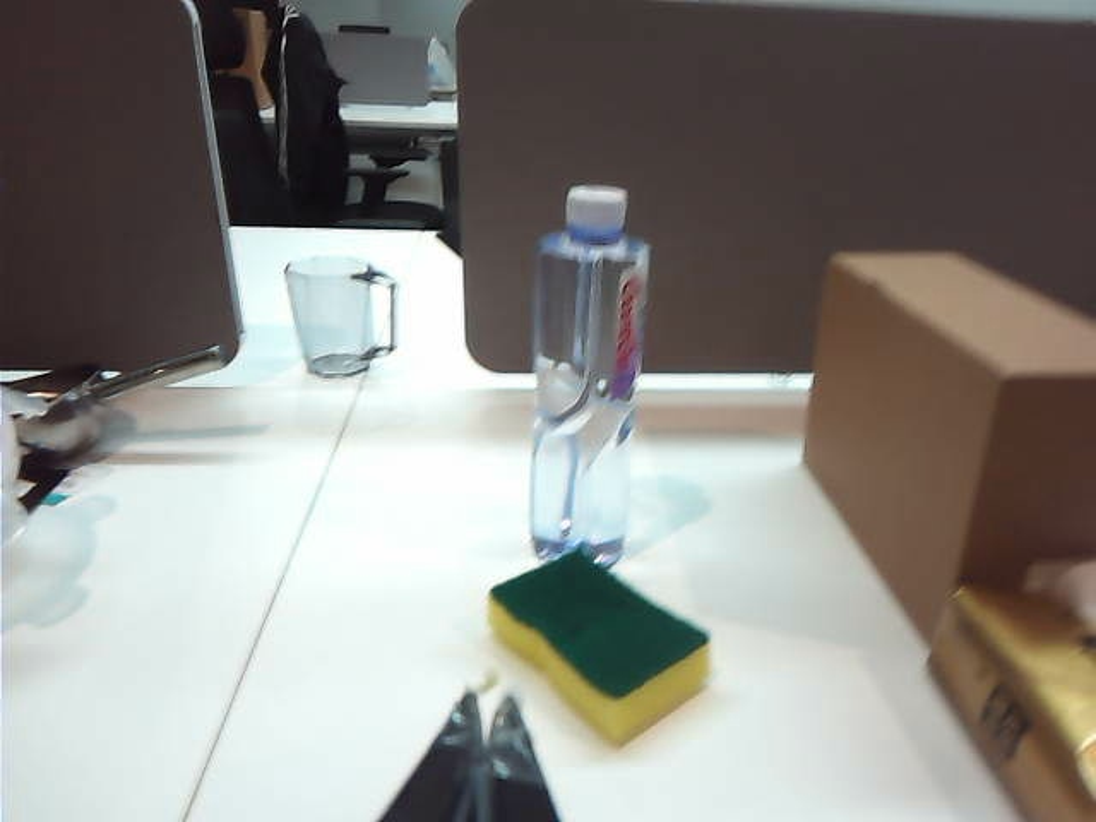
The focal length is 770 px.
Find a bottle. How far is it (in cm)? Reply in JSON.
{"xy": [591, 269], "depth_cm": 41.2}
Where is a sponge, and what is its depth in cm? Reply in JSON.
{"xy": [622, 658], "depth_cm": 38.2}
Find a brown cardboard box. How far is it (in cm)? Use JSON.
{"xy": [953, 411], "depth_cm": 40.0}
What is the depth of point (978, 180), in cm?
68.7
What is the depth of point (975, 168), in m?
0.682
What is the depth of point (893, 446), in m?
0.471
